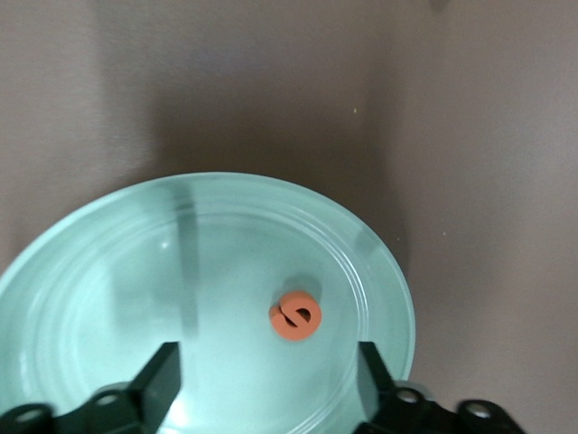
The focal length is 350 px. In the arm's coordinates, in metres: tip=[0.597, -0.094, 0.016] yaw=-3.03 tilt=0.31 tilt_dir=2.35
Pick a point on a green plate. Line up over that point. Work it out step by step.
Green plate: pixel (185, 258)
Spot straight below the gripper: (265, 332)
Offset right in the image ≈ -0.035 m
Offset up in the image ≈ 0.046 m
Image right, in the arm's axes = (cos(yaw), sin(yaw)) = (cos(-3.03), sin(-3.03)) = (-0.994, -0.111)
Image up, in the arm's axes = (-sin(yaw), cos(yaw)) = (0.111, -0.994)
Move = offset right × image right + offset up × image up = -0.035 × (-0.994, -0.111) + 0.046 × (0.111, -0.994) = (0.040, -0.042) m
New position = tip + move = (0.597, -0.094) + (0.040, -0.042) = (0.637, -0.136) m
Distance to move = √(0.040² + (-0.042)²) = 0.058 m
Lined up to begin with (within 0.02 m)? 0.058 ≥ 0.02, so no
